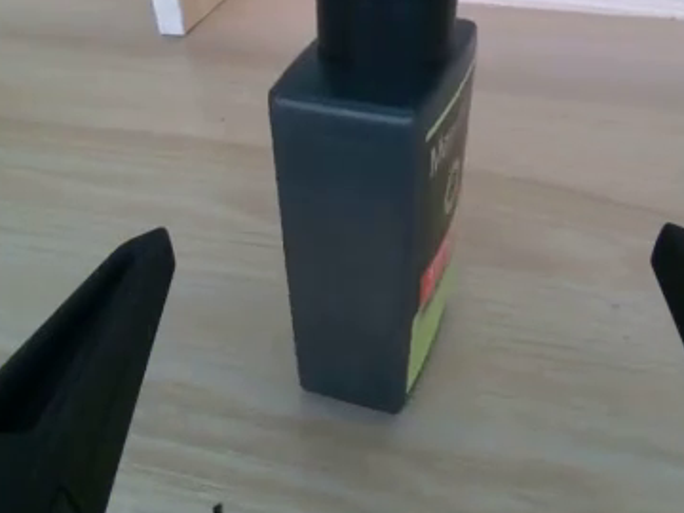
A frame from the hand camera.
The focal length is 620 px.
Input: From where this photo was taken, how far away is the bottle seen at (375, 213), in centimeters?
Output: 13.9 cm
Input: Hey, which is nearer the camera, pixel (388, 137) or pixel (468, 401)?
Output: pixel (388, 137)
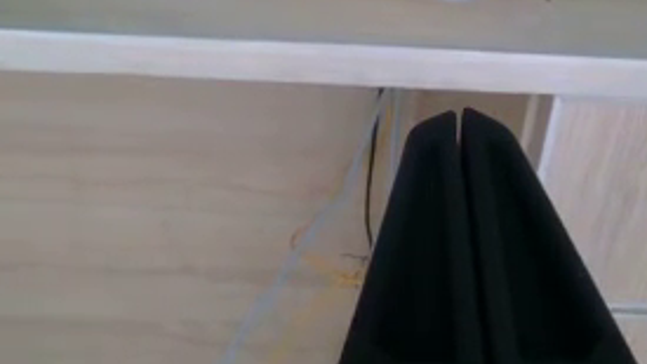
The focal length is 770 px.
Input: From where this photo was taken, how far away is pixel (375, 45), in centimeters?
Output: 29.7 cm
Input: Hey, which is nearer the camera, pixel (344, 163) or pixel (608, 221)?
Output: pixel (608, 221)
